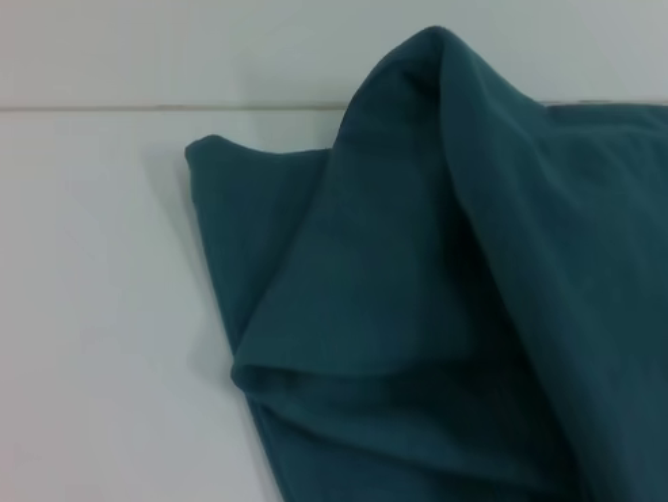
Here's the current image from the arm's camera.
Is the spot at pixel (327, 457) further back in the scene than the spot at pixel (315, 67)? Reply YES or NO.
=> NO.
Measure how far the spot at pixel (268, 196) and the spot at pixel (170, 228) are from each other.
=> 3.4 cm.
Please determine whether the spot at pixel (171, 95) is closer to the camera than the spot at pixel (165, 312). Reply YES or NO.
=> NO.
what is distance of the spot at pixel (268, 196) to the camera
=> 27.2 cm.
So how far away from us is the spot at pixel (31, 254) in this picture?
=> 24.3 cm.
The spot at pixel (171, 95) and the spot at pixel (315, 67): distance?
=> 6.0 cm.
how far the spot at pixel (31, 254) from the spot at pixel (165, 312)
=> 4.3 cm.
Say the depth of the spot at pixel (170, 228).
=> 26.1 cm.
